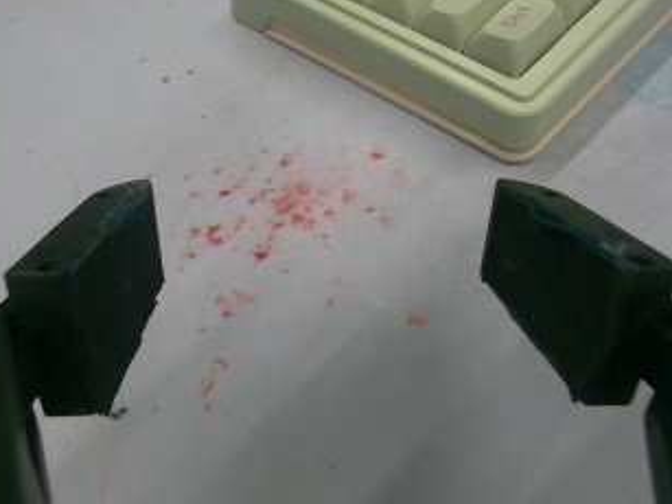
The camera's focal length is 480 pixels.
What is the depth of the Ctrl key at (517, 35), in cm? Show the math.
Physical span ~ 1.7 cm
Opposite edges: (495, 14), (539, 57)
Apparent span = sqrt((539 - 495)**2 + (57 - 14)**2) = 62 px
Depth = focal length * physical span / apparent span = 480 * 1.7 / 62 = 13.2 cm
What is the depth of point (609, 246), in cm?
7.6
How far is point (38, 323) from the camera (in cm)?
7.3
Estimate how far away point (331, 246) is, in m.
0.146
